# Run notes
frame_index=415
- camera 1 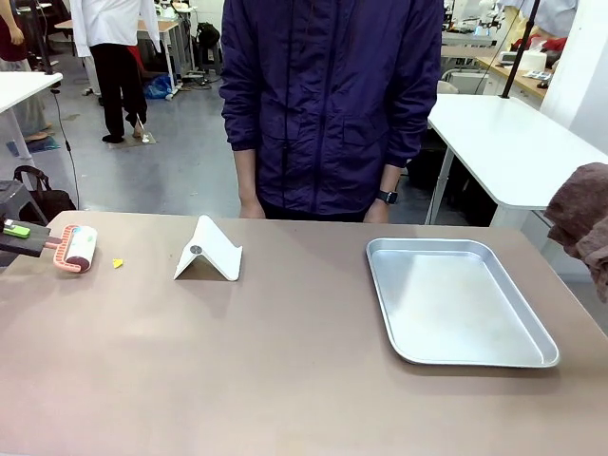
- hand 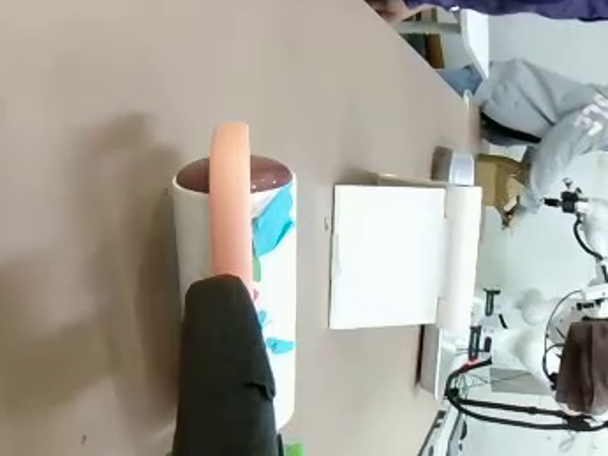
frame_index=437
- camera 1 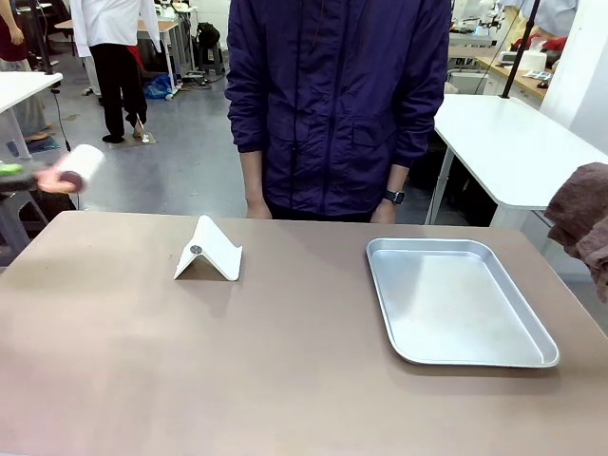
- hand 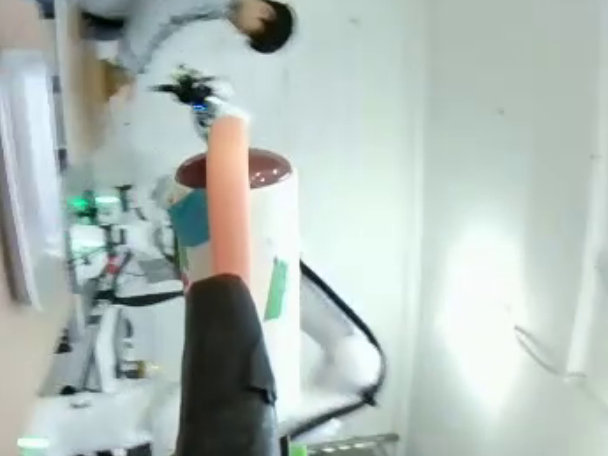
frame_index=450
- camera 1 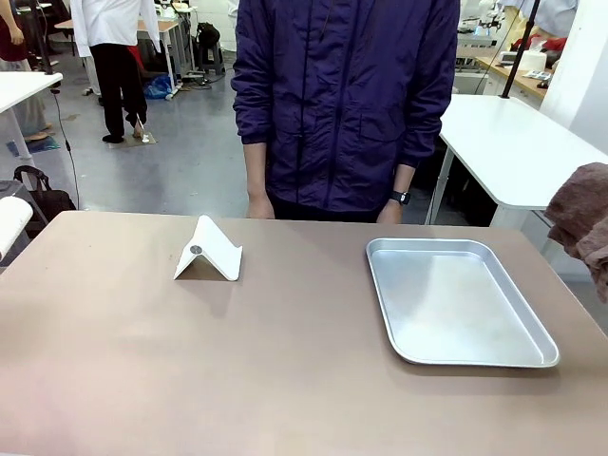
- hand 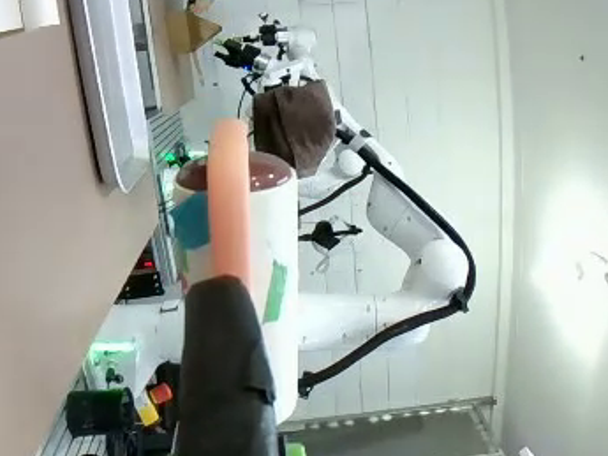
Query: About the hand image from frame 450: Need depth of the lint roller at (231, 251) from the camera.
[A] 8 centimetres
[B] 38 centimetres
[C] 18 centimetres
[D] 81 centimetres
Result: C
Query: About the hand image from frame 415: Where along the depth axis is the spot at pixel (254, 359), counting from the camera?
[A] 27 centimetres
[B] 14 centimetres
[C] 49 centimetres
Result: B
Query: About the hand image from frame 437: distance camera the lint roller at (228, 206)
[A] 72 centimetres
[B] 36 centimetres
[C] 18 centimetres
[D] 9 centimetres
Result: C
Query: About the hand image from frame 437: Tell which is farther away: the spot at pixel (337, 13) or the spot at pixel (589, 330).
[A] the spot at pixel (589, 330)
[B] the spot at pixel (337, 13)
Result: B
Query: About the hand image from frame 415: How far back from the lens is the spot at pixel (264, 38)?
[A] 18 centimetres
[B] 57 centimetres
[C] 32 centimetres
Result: C
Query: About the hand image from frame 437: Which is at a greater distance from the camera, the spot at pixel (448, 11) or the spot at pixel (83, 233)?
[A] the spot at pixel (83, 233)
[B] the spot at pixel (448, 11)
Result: B
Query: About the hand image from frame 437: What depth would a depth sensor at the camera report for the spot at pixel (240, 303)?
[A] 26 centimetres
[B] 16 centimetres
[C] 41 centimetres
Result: B
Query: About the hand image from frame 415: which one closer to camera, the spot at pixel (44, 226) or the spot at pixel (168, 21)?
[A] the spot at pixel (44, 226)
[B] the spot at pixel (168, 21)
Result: A
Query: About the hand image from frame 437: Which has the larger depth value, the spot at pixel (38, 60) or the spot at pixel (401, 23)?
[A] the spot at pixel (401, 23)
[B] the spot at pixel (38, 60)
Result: A
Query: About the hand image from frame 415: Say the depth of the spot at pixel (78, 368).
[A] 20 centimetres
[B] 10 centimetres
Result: A
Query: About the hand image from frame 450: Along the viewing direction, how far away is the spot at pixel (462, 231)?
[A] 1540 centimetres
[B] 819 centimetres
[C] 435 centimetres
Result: C
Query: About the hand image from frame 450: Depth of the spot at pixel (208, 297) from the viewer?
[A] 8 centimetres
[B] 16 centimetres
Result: B
